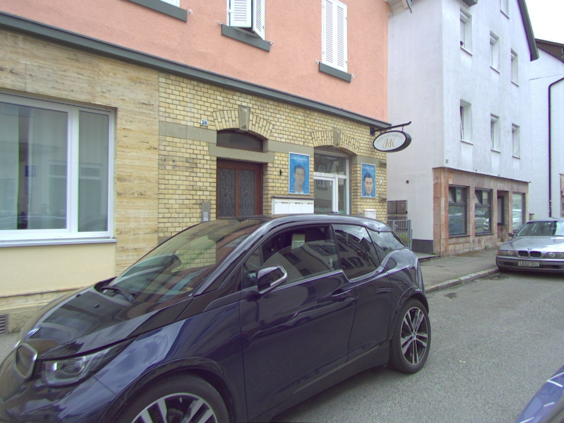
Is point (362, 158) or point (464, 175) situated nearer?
point (362, 158)

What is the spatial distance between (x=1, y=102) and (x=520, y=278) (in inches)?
420

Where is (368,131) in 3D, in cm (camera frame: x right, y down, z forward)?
(228, -204, 926)

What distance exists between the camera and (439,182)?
11.8 m

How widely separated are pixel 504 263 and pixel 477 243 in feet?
14.1

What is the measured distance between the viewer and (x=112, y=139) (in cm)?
548

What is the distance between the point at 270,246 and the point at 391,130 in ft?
20.2

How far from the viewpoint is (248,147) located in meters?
7.07

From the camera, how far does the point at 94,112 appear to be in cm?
550

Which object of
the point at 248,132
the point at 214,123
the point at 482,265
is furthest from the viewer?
the point at 482,265

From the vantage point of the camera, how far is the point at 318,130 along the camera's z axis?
8.10m

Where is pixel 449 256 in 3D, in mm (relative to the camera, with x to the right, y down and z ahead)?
(5518, 1419, 11598)

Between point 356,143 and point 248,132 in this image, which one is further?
point 356,143

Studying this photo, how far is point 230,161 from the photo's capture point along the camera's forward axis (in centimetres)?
689

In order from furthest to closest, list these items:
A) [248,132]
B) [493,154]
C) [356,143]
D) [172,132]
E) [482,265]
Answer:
[493,154] → [482,265] → [356,143] → [248,132] → [172,132]

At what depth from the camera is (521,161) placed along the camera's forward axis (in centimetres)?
1595

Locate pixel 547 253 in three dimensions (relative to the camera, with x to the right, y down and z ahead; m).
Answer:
(6.33, 0.96, 8.46)

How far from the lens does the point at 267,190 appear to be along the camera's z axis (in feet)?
23.8

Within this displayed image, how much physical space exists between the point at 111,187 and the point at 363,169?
240 inches

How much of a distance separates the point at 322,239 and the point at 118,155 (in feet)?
12.4

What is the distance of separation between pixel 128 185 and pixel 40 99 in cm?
163

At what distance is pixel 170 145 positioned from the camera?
19.4ft

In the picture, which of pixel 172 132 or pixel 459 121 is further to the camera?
pixel 459 121
